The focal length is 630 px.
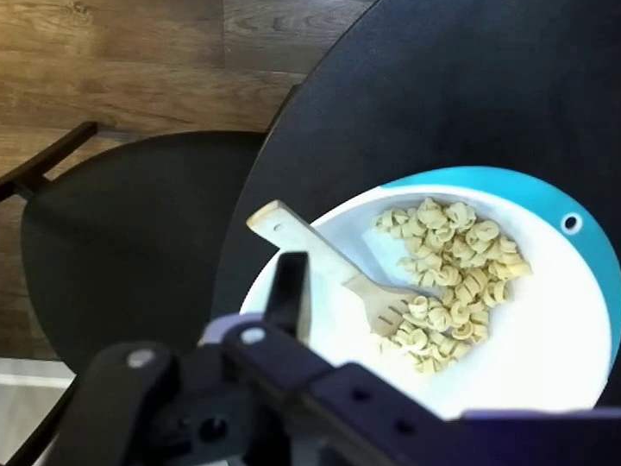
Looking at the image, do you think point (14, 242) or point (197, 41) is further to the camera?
point (14, 242)

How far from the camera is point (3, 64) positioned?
1.35 metres

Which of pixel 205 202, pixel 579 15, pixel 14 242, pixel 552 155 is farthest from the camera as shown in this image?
pixel 14 242

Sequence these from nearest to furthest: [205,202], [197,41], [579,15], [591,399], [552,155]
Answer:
[591,399] < [579,15] < [552,155] < [205,202] < [197,41]

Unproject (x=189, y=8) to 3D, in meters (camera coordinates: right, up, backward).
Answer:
(-0.237, 0.444, -1.264)

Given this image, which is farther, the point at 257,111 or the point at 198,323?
the point at 257,111

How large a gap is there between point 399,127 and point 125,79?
36.44 inches

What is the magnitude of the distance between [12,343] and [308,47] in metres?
1.02

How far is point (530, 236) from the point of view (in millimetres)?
502

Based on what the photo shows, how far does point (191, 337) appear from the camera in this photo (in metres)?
0.99

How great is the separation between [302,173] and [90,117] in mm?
929

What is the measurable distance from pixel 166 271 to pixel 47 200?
19.4cm

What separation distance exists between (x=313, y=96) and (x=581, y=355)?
314 mm

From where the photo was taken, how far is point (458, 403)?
0.59 metres

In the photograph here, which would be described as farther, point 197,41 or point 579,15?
point 197,41

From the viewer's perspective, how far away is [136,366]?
0.11 metres

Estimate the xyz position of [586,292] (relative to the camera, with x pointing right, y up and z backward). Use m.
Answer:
(0.210, -0.045, -0.464)

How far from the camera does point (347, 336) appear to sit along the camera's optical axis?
0.61 m

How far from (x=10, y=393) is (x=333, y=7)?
3.709 ft

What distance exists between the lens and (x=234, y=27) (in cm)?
126.7

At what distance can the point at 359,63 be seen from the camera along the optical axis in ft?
1.79

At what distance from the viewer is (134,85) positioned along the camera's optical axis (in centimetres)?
133.9

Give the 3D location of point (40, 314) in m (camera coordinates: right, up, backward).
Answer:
(-0.409, -0.124, -1.009)
